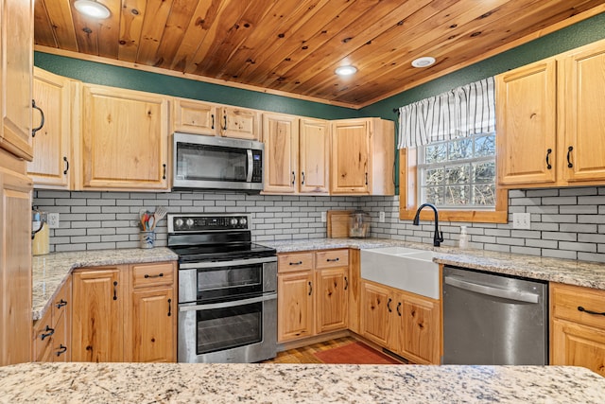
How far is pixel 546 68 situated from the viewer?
6.98 feet

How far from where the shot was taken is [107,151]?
8.49 feet

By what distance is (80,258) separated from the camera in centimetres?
237

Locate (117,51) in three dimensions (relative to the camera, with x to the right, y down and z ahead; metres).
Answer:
(-1.45, -1.18, 2.71)

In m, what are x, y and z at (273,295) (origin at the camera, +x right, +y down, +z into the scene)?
(-0.24, 0.78, 2.88)

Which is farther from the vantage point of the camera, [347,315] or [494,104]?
[347,315]

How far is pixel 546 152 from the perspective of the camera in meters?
2.13

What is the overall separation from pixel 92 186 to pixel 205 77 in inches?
55.6

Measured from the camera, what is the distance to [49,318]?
62.4 inches

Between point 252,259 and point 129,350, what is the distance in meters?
1.05

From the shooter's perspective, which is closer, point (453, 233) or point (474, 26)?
point (474, 26)

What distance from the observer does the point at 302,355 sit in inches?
119

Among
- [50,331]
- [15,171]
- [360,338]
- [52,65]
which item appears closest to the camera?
[15,171]

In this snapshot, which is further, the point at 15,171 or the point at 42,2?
the point at 42,2

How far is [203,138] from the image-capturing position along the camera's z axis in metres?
2.87

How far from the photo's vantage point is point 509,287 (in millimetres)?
2006

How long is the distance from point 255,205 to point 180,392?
2.92 meters

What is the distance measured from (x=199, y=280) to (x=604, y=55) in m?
2.88

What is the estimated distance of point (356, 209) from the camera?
13.4 feet

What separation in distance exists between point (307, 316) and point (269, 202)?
1.19 m

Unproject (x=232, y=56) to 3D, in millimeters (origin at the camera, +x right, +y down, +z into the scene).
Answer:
(-570, -1179, 2791)

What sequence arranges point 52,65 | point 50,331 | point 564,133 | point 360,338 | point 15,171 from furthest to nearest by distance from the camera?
point 360,338
point 52,65
point 564,133
point 50,331
point 15,171

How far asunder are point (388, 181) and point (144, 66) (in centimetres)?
254
